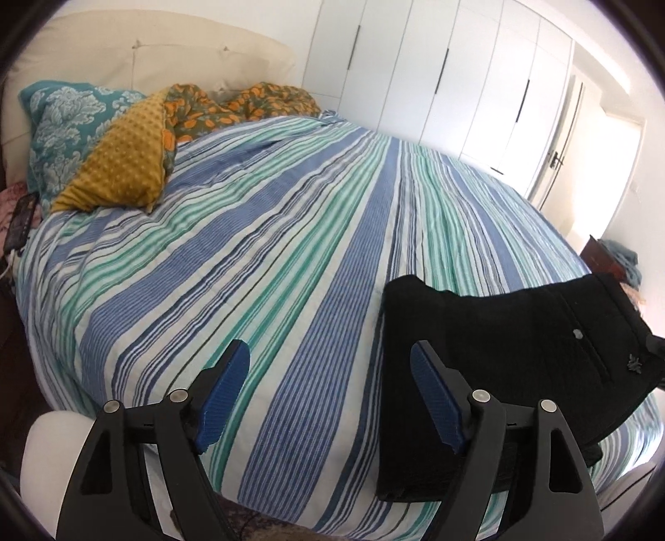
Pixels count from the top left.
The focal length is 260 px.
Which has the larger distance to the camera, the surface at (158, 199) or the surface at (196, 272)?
surface at (158, 199)
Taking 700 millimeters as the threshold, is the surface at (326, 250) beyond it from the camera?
no
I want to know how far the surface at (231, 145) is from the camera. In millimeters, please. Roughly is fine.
540
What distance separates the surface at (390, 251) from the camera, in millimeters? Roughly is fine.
404
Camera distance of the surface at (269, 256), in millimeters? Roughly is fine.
326
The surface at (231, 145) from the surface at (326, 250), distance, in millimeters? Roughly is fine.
410
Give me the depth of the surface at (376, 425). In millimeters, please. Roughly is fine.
174
